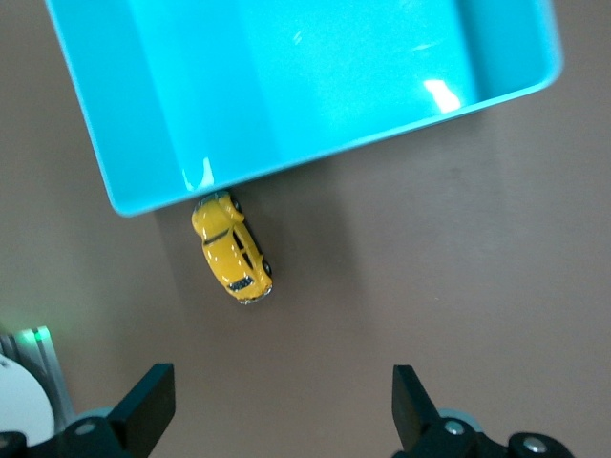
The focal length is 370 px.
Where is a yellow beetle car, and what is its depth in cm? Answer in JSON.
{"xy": [232, 253], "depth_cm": 34.4}
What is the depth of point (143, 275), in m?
0.41
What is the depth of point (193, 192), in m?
0.27
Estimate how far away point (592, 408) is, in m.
0.34
